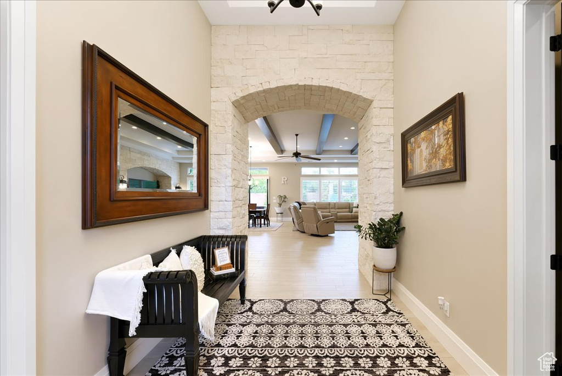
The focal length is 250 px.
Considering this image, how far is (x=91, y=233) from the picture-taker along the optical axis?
4.75ft

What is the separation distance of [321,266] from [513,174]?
331cm

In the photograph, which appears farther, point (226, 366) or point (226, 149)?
point (226, 149)

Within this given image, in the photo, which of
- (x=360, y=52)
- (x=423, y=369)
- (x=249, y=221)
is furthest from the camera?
(x=249, y=221)

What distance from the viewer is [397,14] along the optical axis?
3094 mm

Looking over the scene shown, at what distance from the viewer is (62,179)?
1.27 meters

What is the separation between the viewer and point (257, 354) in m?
1.96

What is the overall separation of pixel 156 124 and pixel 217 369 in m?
1.94

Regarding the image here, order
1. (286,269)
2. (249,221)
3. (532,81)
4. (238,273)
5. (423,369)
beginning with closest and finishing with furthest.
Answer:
(532,81) < (423,369) < (238,273) < (286,269) < (249,221)

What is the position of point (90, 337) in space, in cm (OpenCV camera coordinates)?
(-111, 88, 146)

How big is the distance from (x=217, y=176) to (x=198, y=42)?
1.61m

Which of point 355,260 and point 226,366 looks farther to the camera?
point 355,260

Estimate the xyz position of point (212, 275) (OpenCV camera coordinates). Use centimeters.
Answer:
(-71, 90, 258)

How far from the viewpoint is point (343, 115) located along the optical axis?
13.4 feet

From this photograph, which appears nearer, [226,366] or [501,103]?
[501,103]

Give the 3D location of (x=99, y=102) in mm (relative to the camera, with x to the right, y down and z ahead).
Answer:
(-1061, -499, 1458)

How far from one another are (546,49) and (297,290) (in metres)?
3.05

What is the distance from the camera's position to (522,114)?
1.33 meters

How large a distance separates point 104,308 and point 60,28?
1.52 meters

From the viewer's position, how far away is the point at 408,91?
110 inches

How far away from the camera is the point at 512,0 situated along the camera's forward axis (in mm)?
1390

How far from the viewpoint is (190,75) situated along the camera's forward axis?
8.91 ft

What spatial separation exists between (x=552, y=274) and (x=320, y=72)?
2.93 metres
